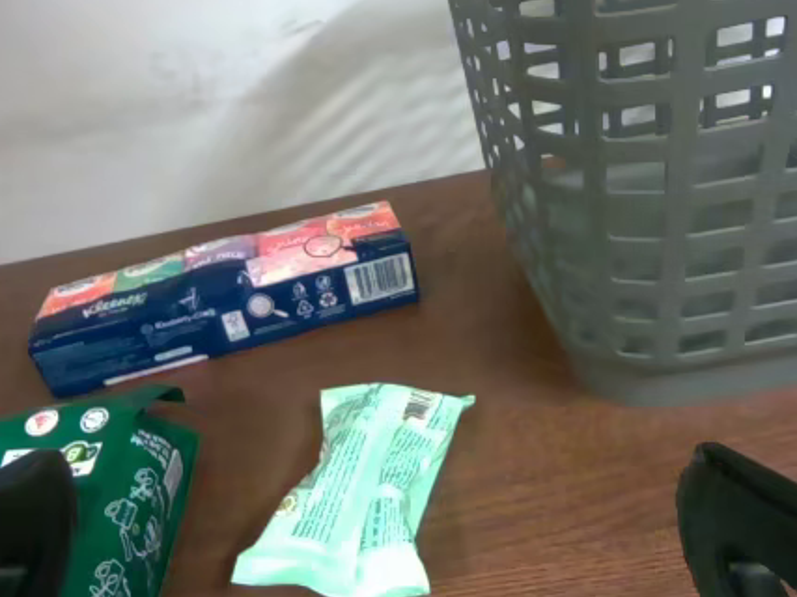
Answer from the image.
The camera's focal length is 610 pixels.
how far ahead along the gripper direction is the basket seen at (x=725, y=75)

14.2 cm

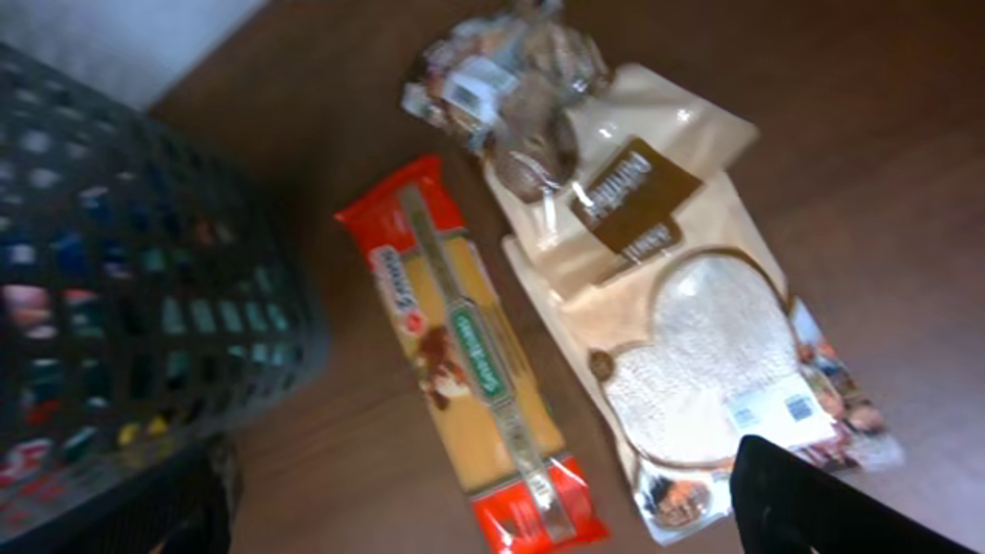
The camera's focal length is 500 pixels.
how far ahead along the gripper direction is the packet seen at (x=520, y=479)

18.5 cm

